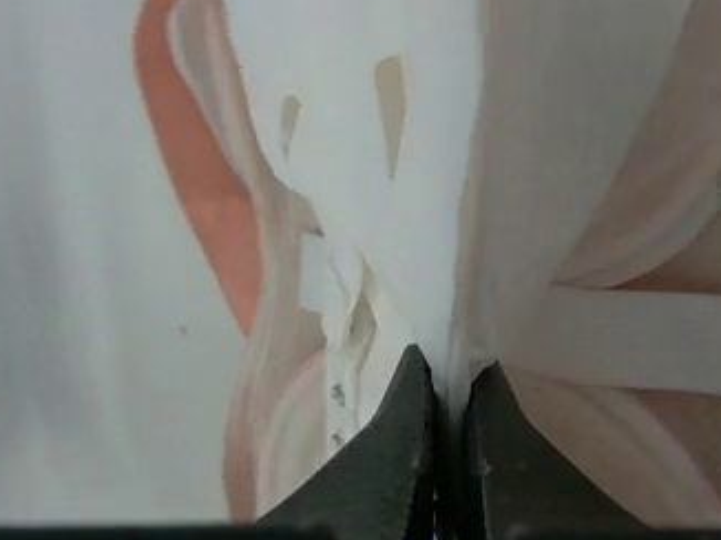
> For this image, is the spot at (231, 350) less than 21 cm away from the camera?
No.
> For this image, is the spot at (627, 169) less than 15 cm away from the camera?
No.
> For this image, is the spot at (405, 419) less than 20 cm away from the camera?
Yes.
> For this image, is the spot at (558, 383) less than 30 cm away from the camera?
Yes.
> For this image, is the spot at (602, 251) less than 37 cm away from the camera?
Yes.
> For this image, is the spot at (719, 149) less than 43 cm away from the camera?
Yes.
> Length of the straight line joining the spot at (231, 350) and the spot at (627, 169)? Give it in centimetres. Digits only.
16.8
